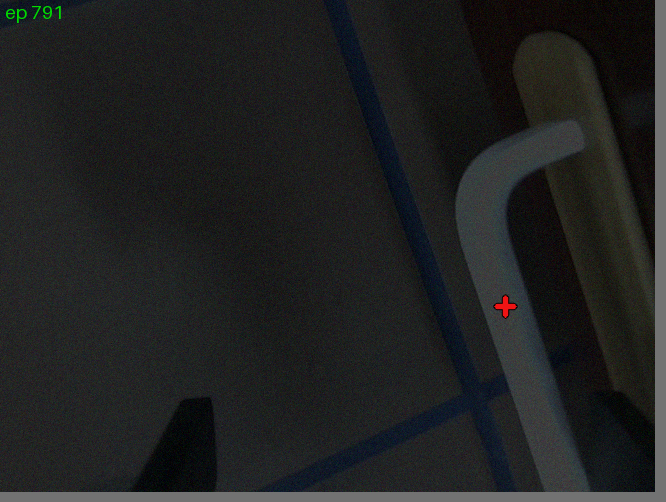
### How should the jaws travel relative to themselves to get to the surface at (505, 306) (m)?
Approximately 0.023 metres to the right, 0.033 metres up and 0.019 metres back.

